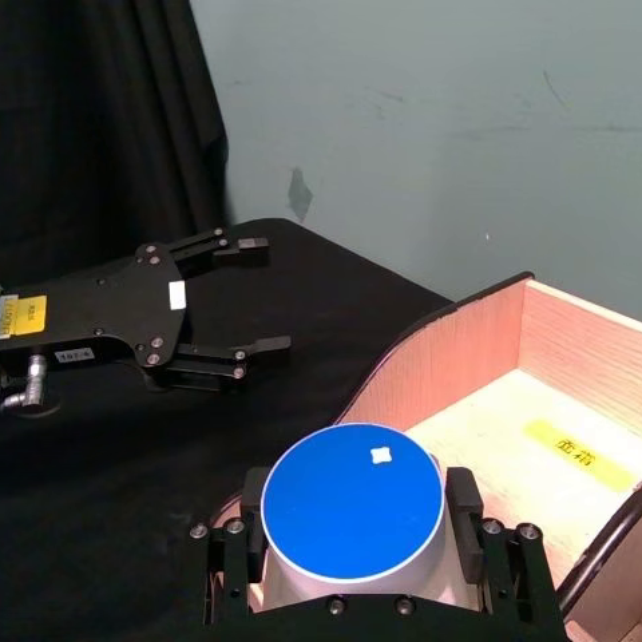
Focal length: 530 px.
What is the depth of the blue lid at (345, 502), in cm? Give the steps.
Real size ≈ 4.6 cm
Edge pixels: (262, 502), (443, 502)
Size in the image = 443 − 262 = 181 px
Distance = focal length × real size / size in the image = 530 × 4.6 / 181 = 13.5 cm
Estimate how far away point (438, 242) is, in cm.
52.7
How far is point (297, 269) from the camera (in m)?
0.63
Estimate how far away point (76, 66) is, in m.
0.79
